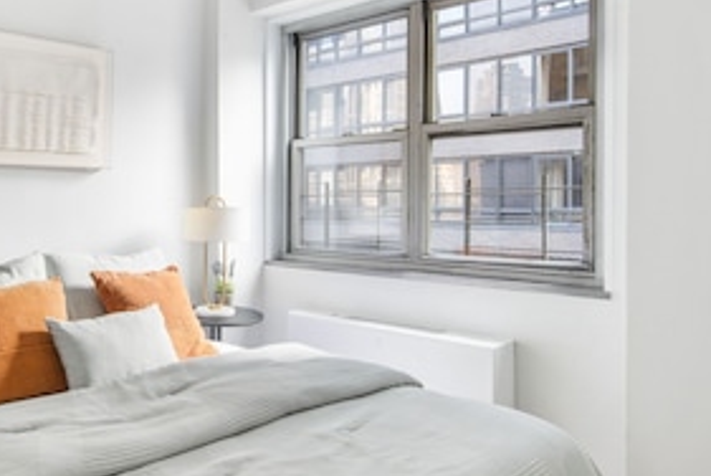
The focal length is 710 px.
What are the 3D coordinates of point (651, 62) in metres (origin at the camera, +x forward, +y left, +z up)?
(2.69, -0.95, 0.60)

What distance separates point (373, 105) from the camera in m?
3.94

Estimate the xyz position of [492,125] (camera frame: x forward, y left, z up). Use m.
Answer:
(3.51, -0.59, 0.53)

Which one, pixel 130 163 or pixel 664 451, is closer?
pixel 664 451

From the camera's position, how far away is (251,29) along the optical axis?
13.4 feet

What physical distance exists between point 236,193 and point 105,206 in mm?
812

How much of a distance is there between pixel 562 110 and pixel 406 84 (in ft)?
2.63

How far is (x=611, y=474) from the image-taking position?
3101 mm

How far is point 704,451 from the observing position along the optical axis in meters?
2.65

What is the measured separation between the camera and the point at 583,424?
315 cm

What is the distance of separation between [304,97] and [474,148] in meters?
1.15

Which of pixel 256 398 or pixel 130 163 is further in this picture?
pixel 130 163

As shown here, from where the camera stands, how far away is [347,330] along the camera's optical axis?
3542 mm

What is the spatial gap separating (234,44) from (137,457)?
285 cm

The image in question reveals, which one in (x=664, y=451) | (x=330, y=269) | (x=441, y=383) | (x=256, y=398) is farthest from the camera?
(x=330, y=269)

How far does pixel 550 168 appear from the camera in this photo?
339 cm

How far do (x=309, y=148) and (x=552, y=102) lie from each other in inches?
54.6

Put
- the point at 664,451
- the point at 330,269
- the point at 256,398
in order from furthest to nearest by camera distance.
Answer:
1. the point at 330,269
2. the point at 664,451
3. the point at 256,398

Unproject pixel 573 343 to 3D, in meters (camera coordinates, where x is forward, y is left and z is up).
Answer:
(3.16, -0.82, -0.41)

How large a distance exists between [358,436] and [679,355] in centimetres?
127

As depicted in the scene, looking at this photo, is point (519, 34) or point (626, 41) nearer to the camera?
point (626, 41)

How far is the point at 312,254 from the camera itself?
4163mm

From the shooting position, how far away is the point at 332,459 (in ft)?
5.78
